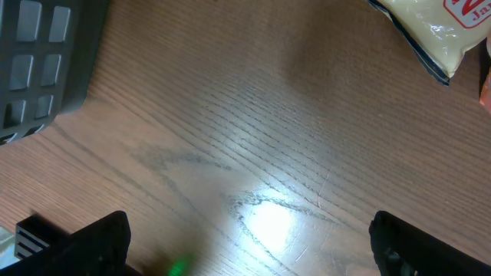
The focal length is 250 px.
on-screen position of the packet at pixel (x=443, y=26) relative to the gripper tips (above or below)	Above
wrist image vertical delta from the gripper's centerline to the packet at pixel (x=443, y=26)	Up by 68 millimetres
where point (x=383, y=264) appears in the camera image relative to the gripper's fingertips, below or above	Below
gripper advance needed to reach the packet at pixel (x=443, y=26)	74 millimetres
